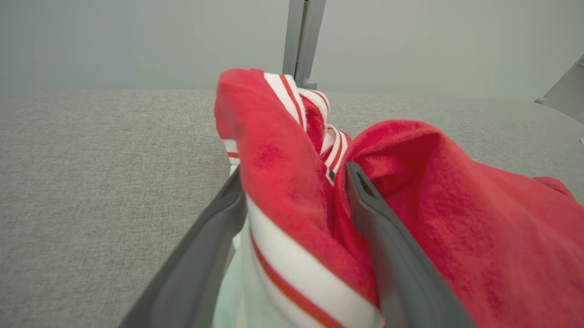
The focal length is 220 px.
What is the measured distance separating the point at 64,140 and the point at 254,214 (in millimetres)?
200

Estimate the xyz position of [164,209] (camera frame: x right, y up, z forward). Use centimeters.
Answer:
(-8.2, -3.4, 14.2)

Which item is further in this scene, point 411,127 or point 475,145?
point 475,145

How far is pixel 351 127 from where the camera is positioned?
9.28 inches

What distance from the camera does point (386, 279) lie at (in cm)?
6.4

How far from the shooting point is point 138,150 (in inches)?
6.90

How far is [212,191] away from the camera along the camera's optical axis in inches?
6.16

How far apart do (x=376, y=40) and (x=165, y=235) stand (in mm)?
603

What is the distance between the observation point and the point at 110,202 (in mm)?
141

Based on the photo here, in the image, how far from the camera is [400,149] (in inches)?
3.85

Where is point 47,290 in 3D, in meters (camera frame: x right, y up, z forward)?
(-0.123, -0.068, 0.103)

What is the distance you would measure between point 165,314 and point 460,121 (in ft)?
1.162

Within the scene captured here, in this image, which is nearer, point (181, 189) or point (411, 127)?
point (411, 127)

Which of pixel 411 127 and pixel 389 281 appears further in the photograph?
pixel 411 127

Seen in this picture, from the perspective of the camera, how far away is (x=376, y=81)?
0.628 metres

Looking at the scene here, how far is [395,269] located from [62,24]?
652 mm

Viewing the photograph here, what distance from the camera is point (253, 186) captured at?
7.9 centimetres
